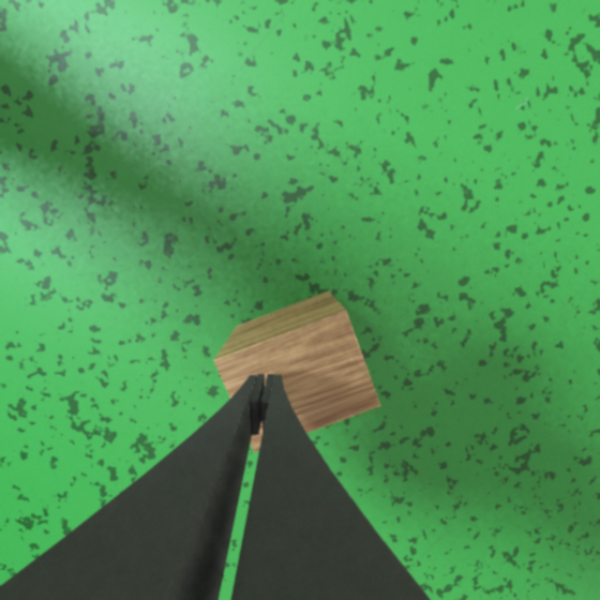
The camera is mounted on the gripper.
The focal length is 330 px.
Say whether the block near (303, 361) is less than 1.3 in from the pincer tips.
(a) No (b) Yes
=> b
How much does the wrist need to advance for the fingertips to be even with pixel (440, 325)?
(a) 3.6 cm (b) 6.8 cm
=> b
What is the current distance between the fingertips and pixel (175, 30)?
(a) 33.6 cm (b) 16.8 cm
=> b
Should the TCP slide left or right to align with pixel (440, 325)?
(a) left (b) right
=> b
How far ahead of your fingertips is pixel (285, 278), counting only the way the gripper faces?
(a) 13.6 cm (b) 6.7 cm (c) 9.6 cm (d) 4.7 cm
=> b
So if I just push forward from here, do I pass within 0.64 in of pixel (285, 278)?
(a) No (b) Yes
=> a
